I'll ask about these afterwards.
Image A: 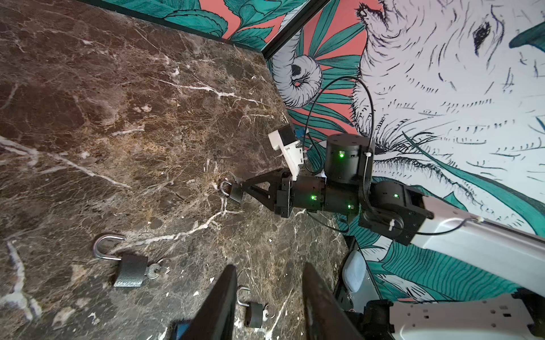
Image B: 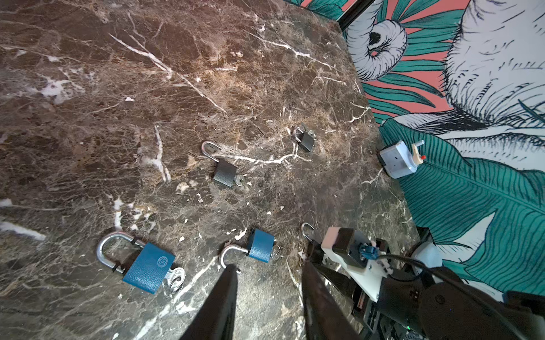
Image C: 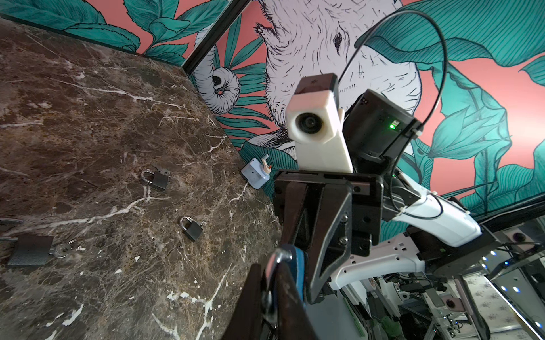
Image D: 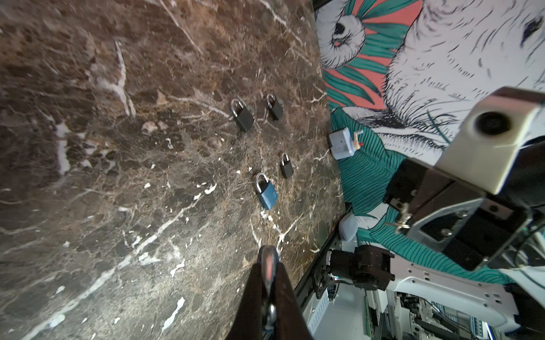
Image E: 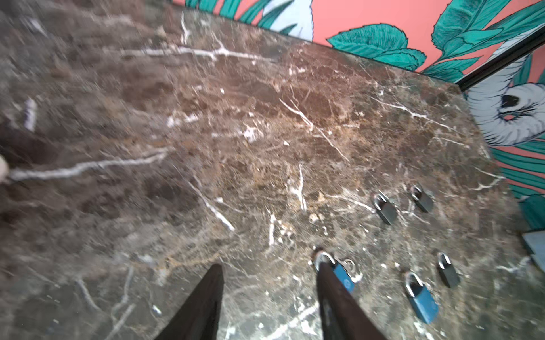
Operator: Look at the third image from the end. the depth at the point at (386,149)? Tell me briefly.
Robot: Close to 21.5 cm.
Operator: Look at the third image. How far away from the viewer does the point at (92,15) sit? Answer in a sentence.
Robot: I'd say 44.5 cm.
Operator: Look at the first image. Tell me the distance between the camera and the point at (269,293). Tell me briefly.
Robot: Estimated at 37.2 cm.
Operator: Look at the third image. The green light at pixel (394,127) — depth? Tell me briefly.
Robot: Depth: 20.2 cm.
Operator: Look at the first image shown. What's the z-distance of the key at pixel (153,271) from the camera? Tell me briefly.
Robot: 24.7 cm from the camera.
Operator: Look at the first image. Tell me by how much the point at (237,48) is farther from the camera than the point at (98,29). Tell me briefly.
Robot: 26.7 cm.
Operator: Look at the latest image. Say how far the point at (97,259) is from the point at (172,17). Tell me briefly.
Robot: Looks like 37.0 cm.
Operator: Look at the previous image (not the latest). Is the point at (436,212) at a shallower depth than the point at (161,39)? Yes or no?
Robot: Yes.
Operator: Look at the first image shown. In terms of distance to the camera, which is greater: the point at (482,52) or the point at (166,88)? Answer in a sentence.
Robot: The point at (482,52), it's more distant.
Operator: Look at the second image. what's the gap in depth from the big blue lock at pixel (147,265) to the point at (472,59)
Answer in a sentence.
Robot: I'd say 28.3 cm.
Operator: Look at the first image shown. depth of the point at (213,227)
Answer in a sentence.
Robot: The point at (213,227) sits about 33.0 cm away.
